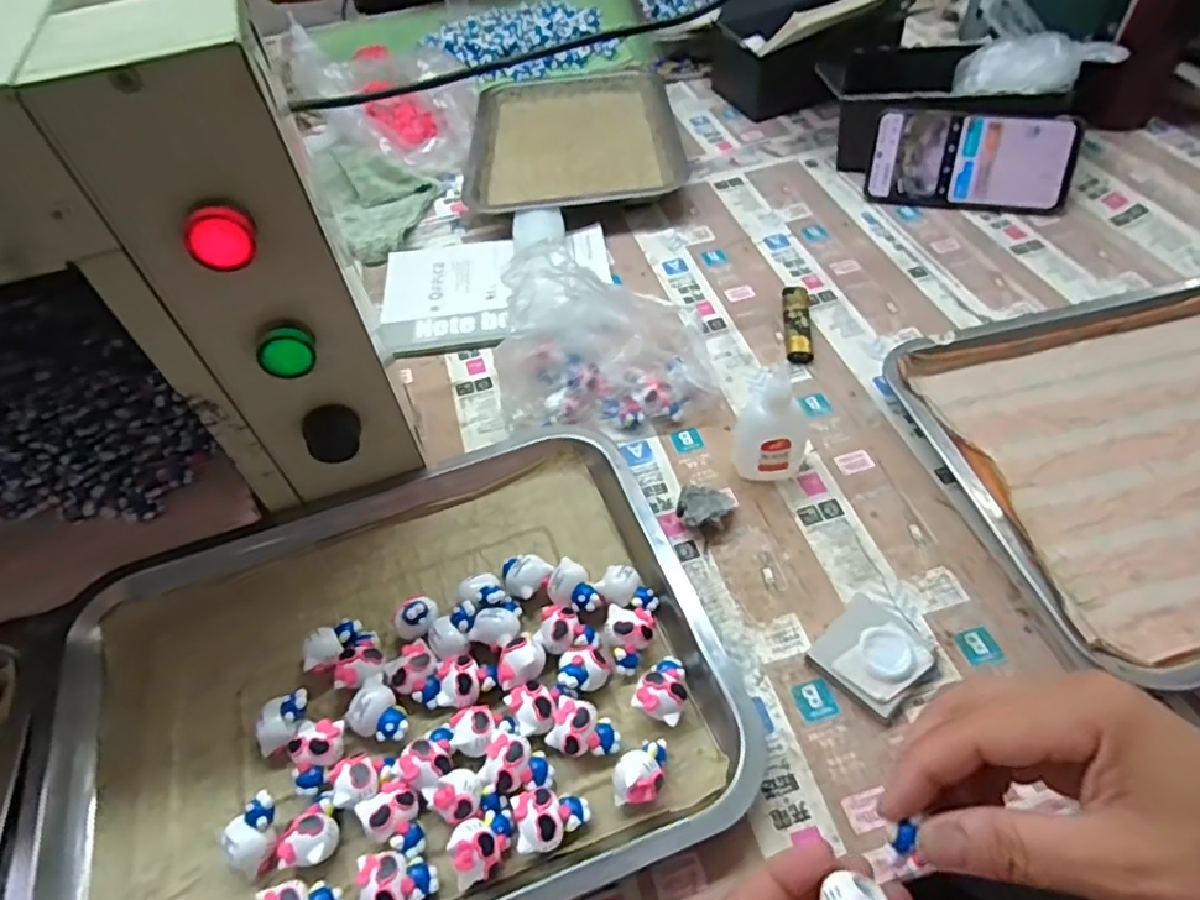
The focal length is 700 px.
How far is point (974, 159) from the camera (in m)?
0.62
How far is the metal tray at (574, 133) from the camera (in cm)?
75.6
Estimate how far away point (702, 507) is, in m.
0.43
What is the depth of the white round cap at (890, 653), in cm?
37.0
